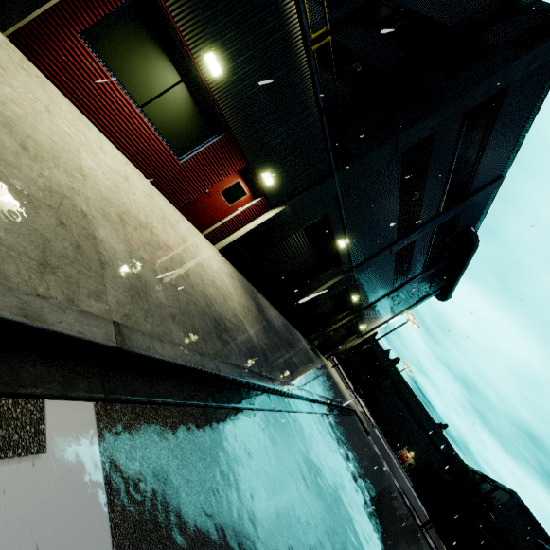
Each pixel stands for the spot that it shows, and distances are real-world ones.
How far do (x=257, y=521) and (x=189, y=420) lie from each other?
1.62 m

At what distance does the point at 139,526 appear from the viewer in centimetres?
250

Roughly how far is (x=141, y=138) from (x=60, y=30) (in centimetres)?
220

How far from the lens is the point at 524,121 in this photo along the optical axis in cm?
1373

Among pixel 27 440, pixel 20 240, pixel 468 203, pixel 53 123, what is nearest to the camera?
pixel 27 440

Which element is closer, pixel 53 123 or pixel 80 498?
pixel 80 498

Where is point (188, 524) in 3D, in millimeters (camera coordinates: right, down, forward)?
(-816, 2373, 2971)

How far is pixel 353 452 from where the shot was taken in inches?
578

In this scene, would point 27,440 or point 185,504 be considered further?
point 185,504

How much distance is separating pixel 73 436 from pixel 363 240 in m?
14.9

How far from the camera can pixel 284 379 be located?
29.2 ft

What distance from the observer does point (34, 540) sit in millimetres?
1844

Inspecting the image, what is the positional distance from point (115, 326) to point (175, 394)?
126cm

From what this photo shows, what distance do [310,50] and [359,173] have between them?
498 cm

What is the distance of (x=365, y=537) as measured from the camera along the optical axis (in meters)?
8.33

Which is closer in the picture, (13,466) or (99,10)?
(13,466)

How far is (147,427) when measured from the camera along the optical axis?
10.4 feet

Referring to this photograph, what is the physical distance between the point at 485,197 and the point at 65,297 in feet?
72.7

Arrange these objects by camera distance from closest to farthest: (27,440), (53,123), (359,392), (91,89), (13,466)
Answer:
(13,466) < (27,440) < (53,123) < (91,89) < (359,392)

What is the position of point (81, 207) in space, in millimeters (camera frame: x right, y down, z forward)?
(-2470, -867, 3894)

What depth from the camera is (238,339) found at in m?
6.91

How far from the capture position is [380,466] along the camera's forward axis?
22533 mm

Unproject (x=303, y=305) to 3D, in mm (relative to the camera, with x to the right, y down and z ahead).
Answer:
(1700, 1767, 17962)
